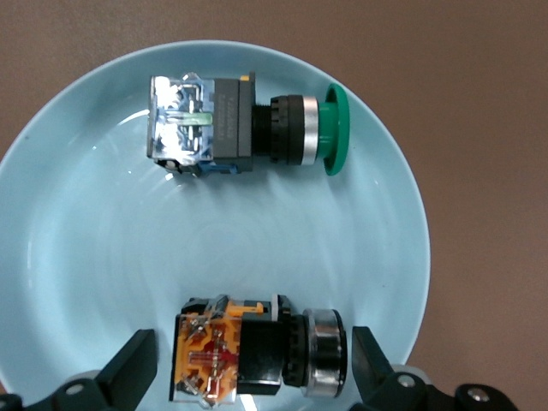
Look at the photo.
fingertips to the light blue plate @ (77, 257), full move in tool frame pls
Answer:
Left by 7.9 cm, up by 4.2 cm and back by 1.3 cm
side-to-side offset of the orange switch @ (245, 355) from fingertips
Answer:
Left by 0.2 cm
